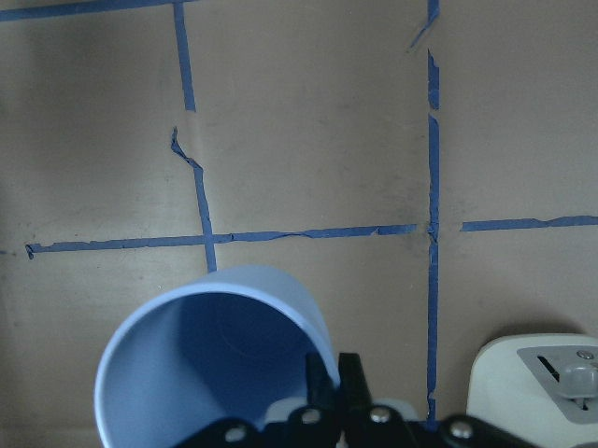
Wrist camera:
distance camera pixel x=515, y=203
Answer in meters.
0.431
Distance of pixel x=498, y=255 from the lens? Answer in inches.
17.5
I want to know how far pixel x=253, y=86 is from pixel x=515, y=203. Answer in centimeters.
28.3
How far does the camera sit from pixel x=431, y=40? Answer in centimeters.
39.8
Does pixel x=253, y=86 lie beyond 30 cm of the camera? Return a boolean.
true
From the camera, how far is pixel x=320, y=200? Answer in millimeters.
442
